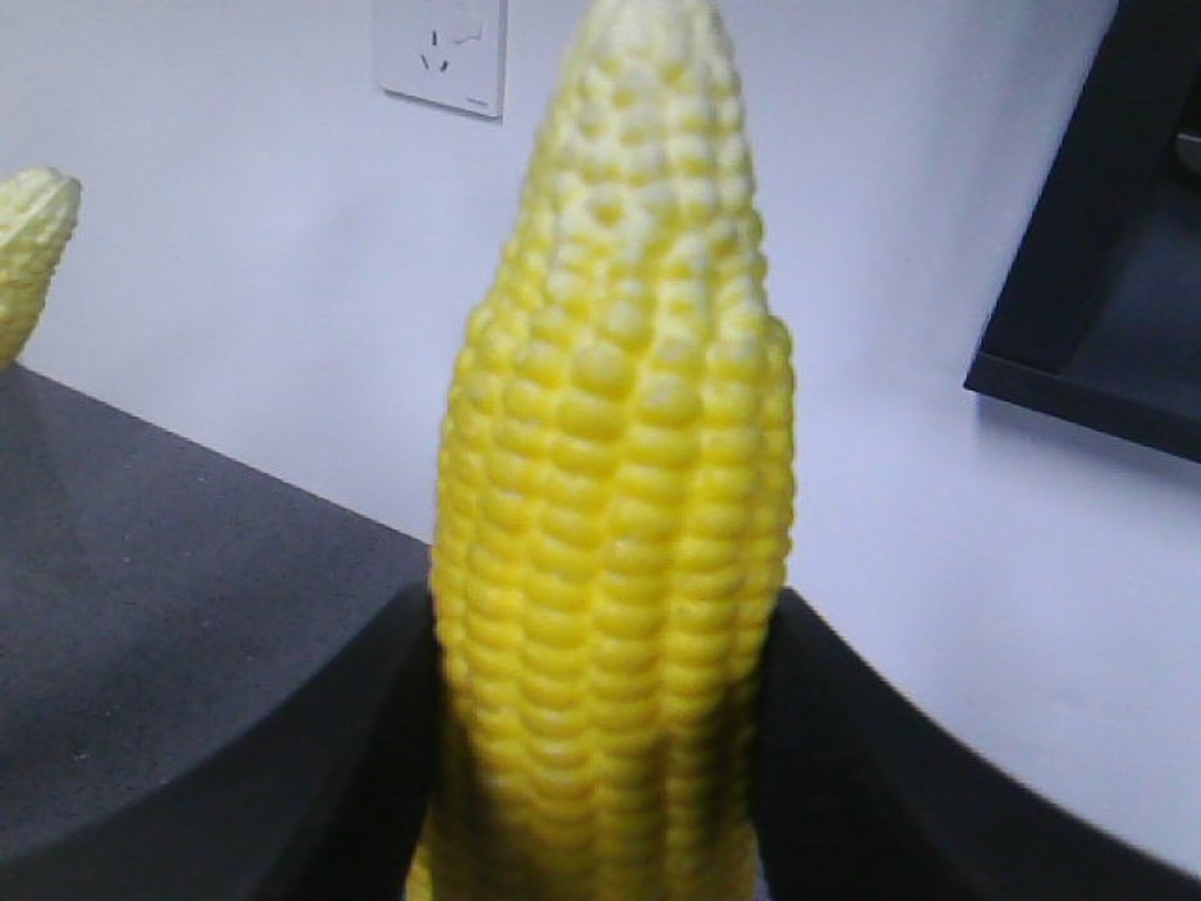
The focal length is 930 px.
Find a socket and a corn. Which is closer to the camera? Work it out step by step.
Socket: at (440, 47), depth ≈ 56.9 cm
Corn: at (614, 464), depth ≈ 9.0 cm
Depths: 9.0 < 56.9
Answer: corn
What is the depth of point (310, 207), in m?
0.676
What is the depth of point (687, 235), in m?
0.088
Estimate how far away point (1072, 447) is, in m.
0.513
